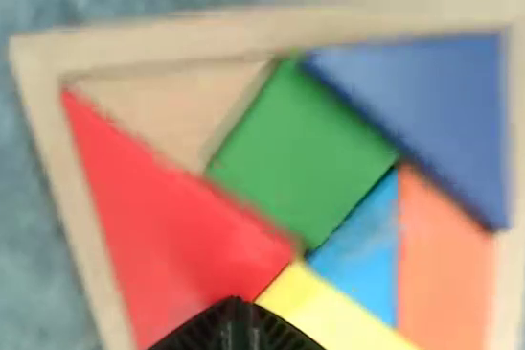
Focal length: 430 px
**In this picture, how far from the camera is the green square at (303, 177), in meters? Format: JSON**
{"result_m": 0.108}

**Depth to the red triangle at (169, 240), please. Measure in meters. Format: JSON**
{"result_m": 0.113}

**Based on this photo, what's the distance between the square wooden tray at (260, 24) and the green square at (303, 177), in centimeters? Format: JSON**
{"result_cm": 3.7}

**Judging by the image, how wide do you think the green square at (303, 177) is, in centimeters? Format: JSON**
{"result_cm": 3.6}

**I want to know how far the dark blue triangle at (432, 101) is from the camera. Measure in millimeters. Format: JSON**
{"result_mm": 99}

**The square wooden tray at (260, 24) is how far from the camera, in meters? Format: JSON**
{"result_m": 0.099}

